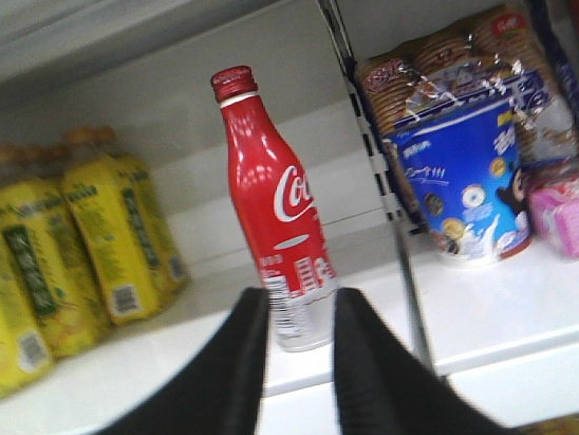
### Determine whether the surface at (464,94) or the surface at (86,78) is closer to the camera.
surface at (464,94)

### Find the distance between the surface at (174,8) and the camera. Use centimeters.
50.4

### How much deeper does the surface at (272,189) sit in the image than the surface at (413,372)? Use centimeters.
23.8

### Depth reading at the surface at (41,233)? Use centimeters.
49.3

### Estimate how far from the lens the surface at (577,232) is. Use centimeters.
32.6

